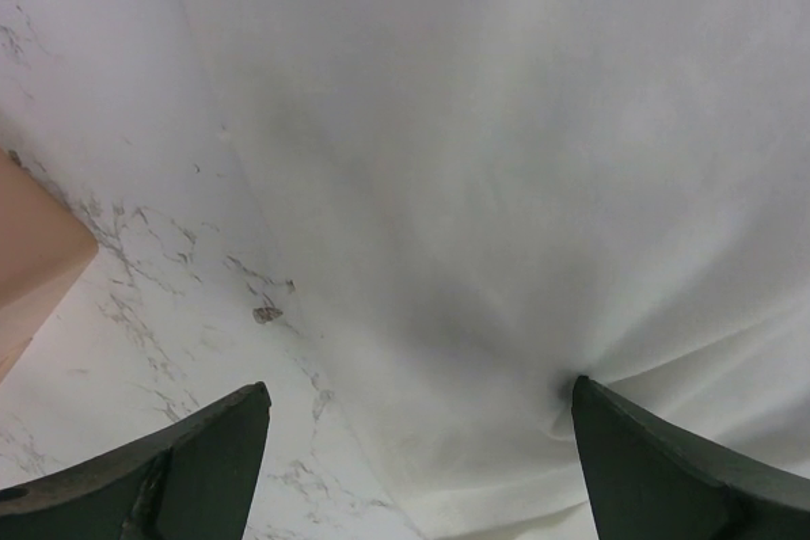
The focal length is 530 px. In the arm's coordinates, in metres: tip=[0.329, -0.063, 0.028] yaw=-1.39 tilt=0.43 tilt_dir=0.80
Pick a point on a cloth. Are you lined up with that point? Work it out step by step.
Cloth: at (520, 196)
Going straight down, the gripper lands at: (433, 358)
Error right in the picture ≈ 0.022 m
Error up in the picture ≈ 0.053 m
Picture right, in the arm's axes = (cos(yaw), sin(yaw)) = (cos(-1.39), sin(-1.39)) = (0.180, -0.984)
Picture up, in the arm's axes = (-sin(yaw), cos(yaw)) = (0.984, 0.180)
Move = error right × picture right + error up × picture up = 0.022 × (0.180, -0.984) + 0.053 × (0.984, 0.180) = (0.056, -0.012) m
Goal = tip + move = (0.329, -0.063) + (0.056, -0.012) = (0.385, -0.075) m
Length of the move = √(0.056² + (-0.012)²) = 0.057 m
Lined up (within 0.02 m)? 0.057 ≥ 0.02, so no
